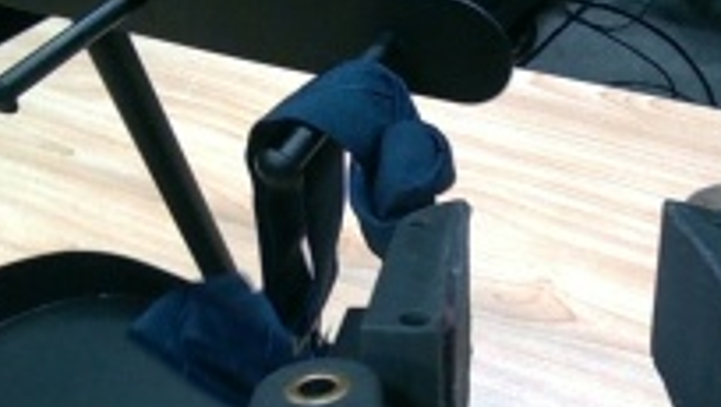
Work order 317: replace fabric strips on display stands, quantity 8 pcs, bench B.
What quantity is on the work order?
8 pcs

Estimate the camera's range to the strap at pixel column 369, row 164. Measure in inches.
5.2 in

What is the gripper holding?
The gripper is not holding anything between its jaws.

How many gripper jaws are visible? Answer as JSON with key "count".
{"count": 2}

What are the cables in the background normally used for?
Carrying power or data

